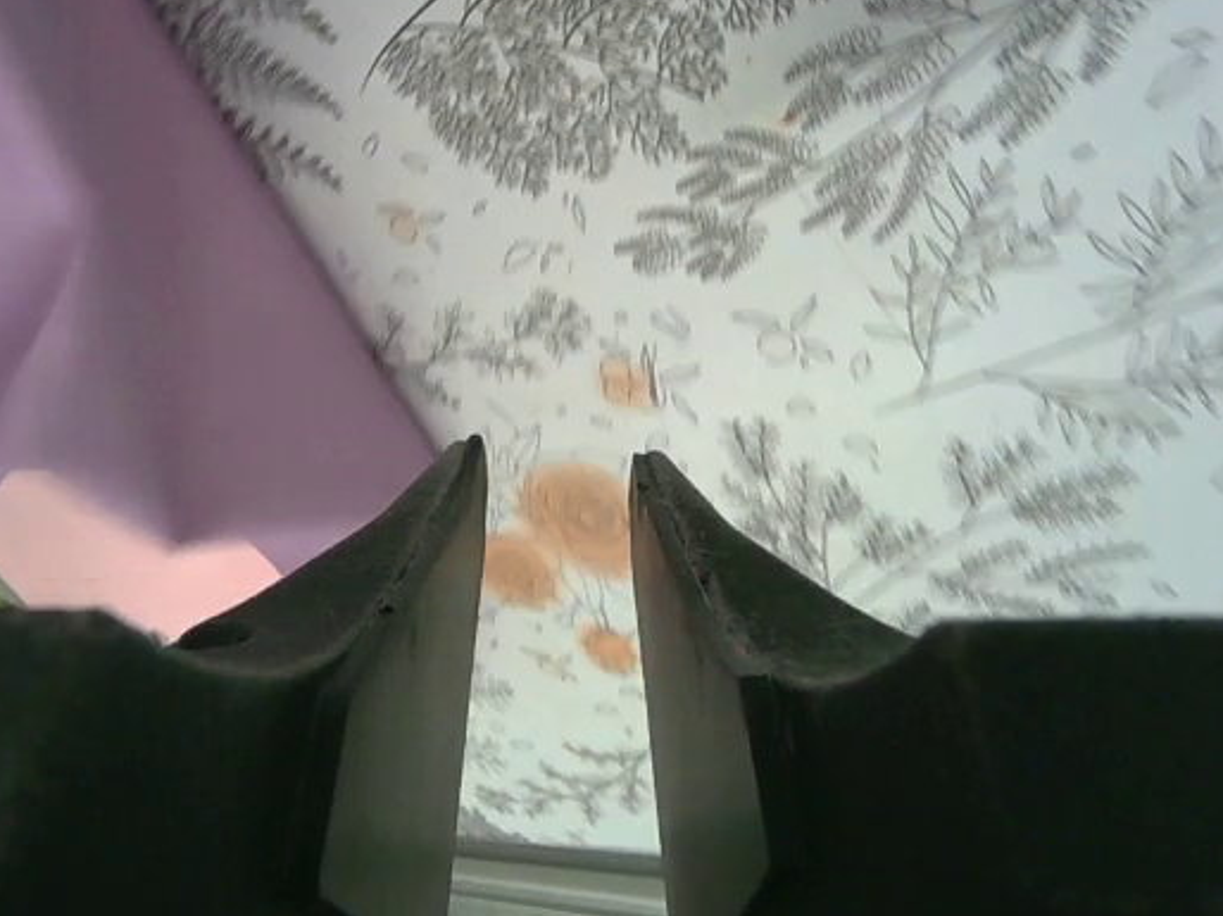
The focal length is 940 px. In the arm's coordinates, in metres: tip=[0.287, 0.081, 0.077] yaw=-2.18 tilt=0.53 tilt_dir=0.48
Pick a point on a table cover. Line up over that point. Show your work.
Table cover: pixel (833, 141)
Going straight down, the gripper lands at: (707, 269)
Offset right in the picture ≈ 0.021 m
Offset up in the picture ≈ 0.033 m
Picture right, in the arm's axes = (cos(yaw), sin(yaw)) = (cos(-2.18), sin(-2.18)) = (-0.572, -0.820)
Picture up, in the arm's axes = (-sin(yaw), cos(yaw)) = (0.820, -0.572)
Move = offset right × picture right + offset up × picture up = 0.021 × (-0.572, -0.820) + 0.033 × (0.820, -0.572) = (0.015, -0.036) m
Target = tip + move = (0.287, 0.081) + (0.015, -0.036) = (0.302, 0.045) m
Distance to move = √(0.015² + (-0.036)²) = 0.039 m
Lined up before moving (within 0.02 m)? 0.039 ≥ 0.02, so no
